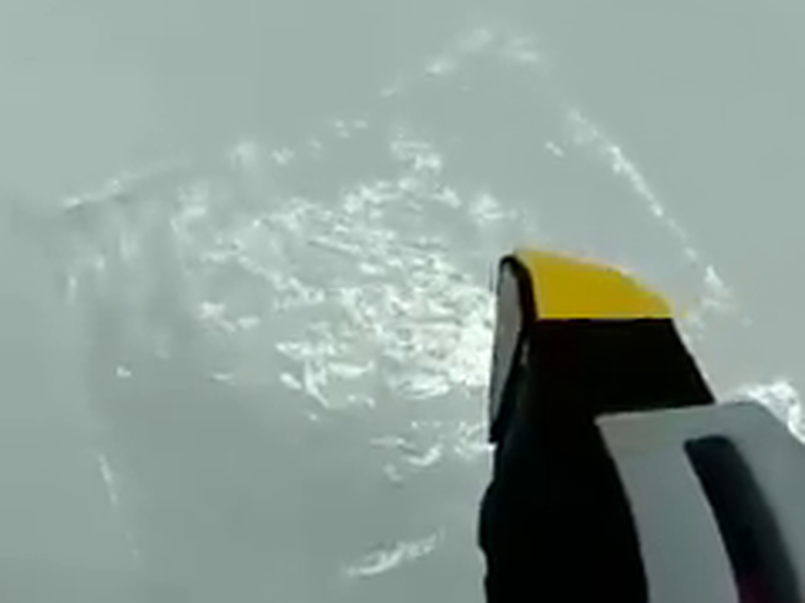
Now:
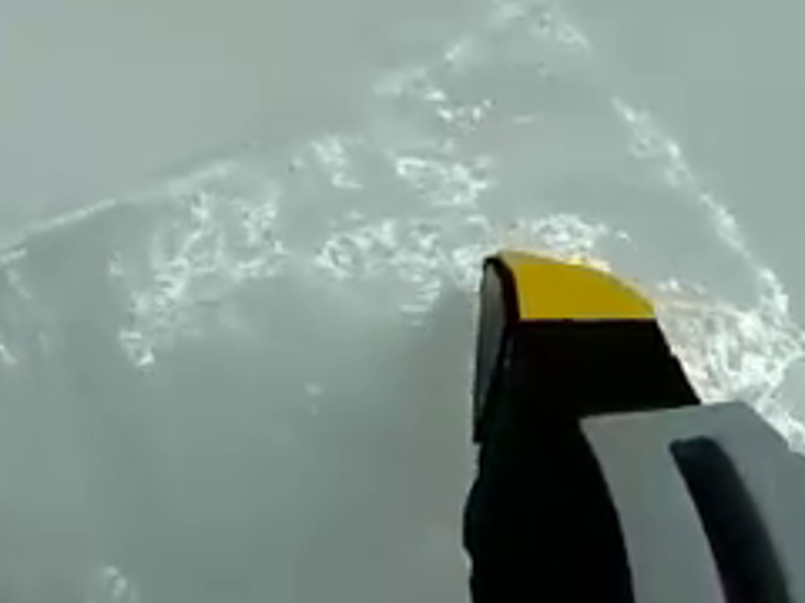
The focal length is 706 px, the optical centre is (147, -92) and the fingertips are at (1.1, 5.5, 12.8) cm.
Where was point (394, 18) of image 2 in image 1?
[397, 54]
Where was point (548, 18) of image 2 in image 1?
[531, 59]
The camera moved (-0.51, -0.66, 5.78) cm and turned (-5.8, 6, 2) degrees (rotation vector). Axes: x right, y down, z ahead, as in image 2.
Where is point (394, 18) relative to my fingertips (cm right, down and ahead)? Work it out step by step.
Match in image 1: (397, 54)
Lens distortion: large, but it mostly cancels out here
Without the rotation = (397, 54) rotated by (5.8, -6, -2) degrees = (317, -30)
Parallax in x = 317 - 394 = -77 px
Pixels from centre = 317 - 147 = 170 px
Depth = (focal length * move right - pixels from centre * move ahead) / parallax = (706 * (-0.51) - 170 * 5.78) / (-77) = (-360.06 - 982.6) / (-77) = -1342.66 / (-77) = 17.4 cm
Right of the camera ~ 6.4 cm
Down from the camera ~ 2.9 cm
Offset = (right, down, depth) - fingertips = (6.4, 2.9, 17.4) - (1.1, 5.5, 12.8) = (5.3, -2.6, 4.6) cm
Is that point where the fingertips would close? no
